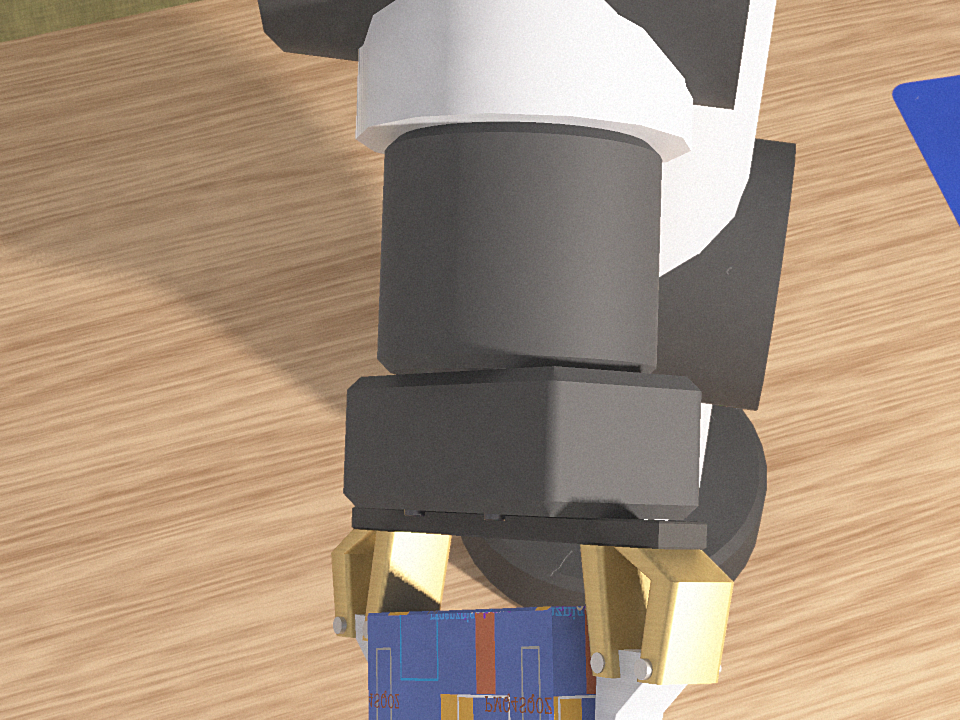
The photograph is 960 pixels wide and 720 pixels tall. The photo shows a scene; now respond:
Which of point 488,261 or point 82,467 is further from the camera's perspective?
point 82,467

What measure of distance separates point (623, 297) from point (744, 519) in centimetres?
42.5

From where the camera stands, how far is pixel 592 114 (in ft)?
1.490

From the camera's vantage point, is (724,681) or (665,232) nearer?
(665,232)

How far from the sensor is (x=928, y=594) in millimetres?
891

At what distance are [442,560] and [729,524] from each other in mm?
370

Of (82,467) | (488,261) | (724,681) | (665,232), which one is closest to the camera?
(488,261)

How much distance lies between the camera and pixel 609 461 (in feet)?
1.465

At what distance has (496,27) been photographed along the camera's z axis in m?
0.453

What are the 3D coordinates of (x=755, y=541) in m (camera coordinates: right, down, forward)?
(0.123, 0.081, 0.898)

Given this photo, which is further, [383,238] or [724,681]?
[724,681]

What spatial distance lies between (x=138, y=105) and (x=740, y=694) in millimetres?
472

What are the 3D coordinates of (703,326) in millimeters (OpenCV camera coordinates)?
(83, -12, 745)

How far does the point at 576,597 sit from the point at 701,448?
0.272 ft

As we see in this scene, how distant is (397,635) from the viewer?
49.9 cm

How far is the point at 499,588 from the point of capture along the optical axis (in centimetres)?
88.5

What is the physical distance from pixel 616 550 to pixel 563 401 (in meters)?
0.035

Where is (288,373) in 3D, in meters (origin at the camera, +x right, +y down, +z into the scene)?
(-0.092, 0.007, 0.971)

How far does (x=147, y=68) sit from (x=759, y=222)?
0.482 meters

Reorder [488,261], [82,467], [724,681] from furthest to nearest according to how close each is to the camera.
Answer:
1. [82,467]
2. [724,681]
3. [488,261]

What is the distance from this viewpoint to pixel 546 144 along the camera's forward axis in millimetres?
458

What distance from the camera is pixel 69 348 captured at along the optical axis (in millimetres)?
980

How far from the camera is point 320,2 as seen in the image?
47.4 centimetres
